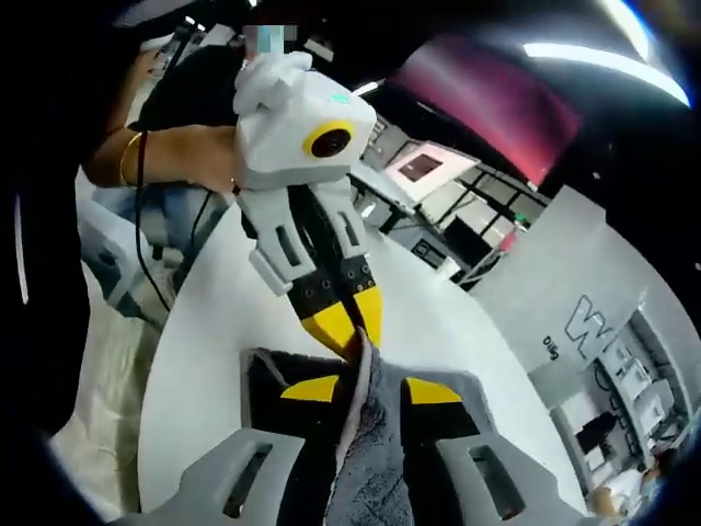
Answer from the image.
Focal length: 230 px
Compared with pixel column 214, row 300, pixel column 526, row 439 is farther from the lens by 164 mm.
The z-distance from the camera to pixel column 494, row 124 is 476 mm.
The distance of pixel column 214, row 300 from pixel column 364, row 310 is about 136 mm.
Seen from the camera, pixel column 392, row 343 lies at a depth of 317 mm.
